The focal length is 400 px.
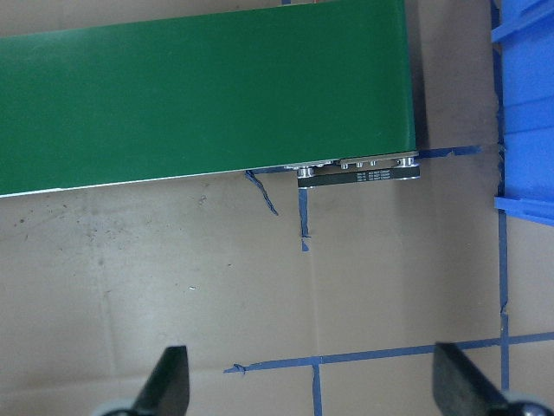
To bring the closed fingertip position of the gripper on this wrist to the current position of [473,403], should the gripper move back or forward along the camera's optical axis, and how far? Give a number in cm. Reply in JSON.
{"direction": "back", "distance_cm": 4.6}

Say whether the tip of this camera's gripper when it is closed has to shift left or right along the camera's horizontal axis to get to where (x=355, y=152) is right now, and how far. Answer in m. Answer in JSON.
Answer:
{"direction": "right", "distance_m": 0.064}

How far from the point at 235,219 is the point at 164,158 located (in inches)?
4.69

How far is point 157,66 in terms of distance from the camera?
0.39 m

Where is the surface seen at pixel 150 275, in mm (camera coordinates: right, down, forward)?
(-154, 80, 482)

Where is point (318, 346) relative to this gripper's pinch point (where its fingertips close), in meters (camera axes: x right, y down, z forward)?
(0.037, 0.112, 0.336)

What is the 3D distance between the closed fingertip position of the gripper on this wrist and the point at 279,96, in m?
0.29

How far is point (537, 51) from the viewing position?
0.40m

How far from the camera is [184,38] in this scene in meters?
0.39

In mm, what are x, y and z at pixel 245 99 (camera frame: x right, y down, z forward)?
(-33, -106, 393)

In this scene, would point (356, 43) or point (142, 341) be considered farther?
point (142, 341)

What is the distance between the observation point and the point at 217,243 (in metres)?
0.48

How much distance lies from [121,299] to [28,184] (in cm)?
17.1

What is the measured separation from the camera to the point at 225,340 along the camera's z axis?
1.616 ft

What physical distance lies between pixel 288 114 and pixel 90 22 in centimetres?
25.5

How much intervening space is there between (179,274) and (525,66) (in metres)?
0.44

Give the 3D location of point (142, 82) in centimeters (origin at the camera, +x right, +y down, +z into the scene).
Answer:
(-13.2, -12.1, 38.9)

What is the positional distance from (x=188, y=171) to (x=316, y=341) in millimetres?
262

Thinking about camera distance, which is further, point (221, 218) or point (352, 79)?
point (221, 218)

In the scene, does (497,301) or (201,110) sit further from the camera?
(497,301)

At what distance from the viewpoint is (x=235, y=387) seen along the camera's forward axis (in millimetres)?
499

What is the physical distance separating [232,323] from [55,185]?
9.80 inches

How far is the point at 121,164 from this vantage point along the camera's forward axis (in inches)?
15.53

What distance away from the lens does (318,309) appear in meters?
0.49

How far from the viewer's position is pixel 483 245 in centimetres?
48.7
